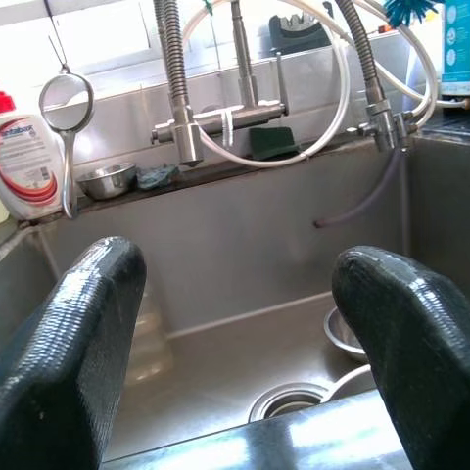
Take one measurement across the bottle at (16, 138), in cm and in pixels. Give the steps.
True size ~ 16.4 cm
Edge pixels: (0, 90), (42, 215)
Apparent size = sqrt((42 - 0)**2 + (215 - 90)**2) = 132 px
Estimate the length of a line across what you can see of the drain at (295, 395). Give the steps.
True size ~ 8.7 cm
Edge pixels: (251, 408), (324, 388)
Apparent size = sqrt((324 - 251)**2 + (408 - 388)**2) = 76 px
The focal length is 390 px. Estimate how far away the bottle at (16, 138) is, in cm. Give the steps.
Depth = focal length * true size / apparent size = 390 * 16.4 / 132 = 48.5 cm
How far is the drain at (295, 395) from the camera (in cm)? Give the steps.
Depth = focal length * true size / apparent size = 390 * 8.7 / 76 = 44.6 cm
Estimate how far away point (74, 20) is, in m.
0.58
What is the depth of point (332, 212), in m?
0.57
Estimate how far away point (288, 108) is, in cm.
53.0
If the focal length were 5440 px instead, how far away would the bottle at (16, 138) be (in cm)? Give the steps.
Depth = focal length * true size / apparent size = 5440 * 16.4 / 132 = 675.9 cm
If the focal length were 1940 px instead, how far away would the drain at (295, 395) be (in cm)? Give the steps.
Depth = focal length * true size / apparent size = 1940 * 8.7 / 76 = 222.1 cm
